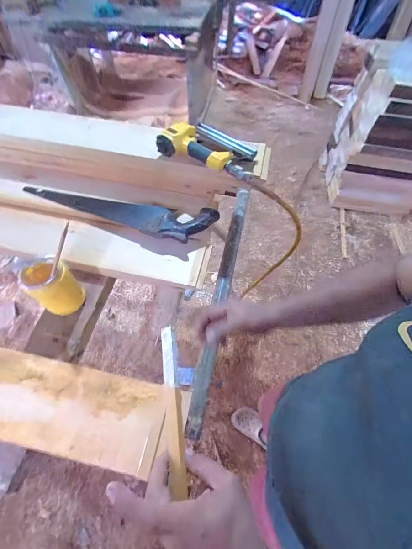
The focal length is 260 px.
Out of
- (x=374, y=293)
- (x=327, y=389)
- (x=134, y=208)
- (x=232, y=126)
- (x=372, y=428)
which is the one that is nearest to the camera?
(x=372, y=428)

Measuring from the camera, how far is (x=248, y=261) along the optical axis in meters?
1.741

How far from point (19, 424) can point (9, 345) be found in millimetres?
1194

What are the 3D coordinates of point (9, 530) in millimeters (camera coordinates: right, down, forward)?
(-808, 1054, 1055)

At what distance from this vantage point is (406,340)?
0.241 m

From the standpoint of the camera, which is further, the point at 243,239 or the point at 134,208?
the point at 243,239

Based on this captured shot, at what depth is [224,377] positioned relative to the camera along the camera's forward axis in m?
1.316

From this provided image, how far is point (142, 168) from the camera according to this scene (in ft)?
2.462

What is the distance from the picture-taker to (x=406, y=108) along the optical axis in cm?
131.4

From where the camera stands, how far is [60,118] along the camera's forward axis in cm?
84.7

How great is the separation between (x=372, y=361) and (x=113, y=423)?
0.457m

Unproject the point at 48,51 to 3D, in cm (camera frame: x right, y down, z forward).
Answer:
(-125.3, -177.4, 204.4)

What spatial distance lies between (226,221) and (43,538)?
1.846m

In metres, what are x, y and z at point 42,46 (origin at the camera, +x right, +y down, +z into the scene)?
(-1.286, -1.797, 2.021)

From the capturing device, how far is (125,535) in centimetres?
108.0

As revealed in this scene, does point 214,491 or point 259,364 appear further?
point 259,364

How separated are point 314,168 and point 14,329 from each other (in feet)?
7.960

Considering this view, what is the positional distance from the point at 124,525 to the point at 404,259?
2.167 metres

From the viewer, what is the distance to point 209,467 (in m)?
0.295

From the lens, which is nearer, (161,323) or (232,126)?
(161,323)

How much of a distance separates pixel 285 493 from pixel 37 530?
4.412ft

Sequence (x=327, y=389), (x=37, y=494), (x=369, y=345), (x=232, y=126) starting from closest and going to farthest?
(x=369, y=345), (x=327, y=389), (x=37, y=494), (x=232, y=126)

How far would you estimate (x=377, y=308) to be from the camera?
44.2cm
